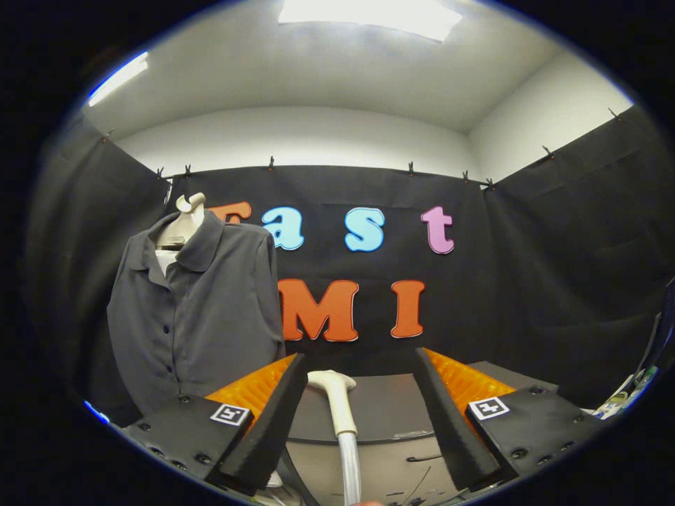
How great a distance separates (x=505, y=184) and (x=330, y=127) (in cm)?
172.7

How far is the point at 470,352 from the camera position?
1.01 meters

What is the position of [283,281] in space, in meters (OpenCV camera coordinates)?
(-0.258, 0.153, 1.069)

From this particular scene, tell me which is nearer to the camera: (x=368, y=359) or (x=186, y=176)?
(x=368, y=359)

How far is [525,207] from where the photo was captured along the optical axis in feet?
3.11

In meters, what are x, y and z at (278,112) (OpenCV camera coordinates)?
(-0.702, -1.815, 2.067)

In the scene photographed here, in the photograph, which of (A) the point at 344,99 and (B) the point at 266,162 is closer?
(B) the point at 266,162

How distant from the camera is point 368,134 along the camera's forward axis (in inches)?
79.11

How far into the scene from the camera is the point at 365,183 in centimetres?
130.2

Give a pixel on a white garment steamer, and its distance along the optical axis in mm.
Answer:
(337, 401), 350 mm

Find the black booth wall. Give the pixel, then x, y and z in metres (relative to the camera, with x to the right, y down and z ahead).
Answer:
(536, 281), at (0.992, 0.154, 0.832)

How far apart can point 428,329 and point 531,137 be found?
1.95 m

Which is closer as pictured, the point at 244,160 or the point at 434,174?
the point at 434,174

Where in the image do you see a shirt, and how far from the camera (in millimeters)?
[202,313], 364 millimeters

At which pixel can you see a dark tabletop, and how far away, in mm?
(388, 407), 366 mm

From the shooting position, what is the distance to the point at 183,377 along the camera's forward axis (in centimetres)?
30.6

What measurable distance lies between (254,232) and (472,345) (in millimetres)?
1248

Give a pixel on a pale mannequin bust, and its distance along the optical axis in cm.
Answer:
[183,224], 45.4 cm

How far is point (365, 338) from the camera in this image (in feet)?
3.42

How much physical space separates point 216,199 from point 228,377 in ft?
4.06

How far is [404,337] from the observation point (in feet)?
3.45

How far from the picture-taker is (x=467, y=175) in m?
1.41
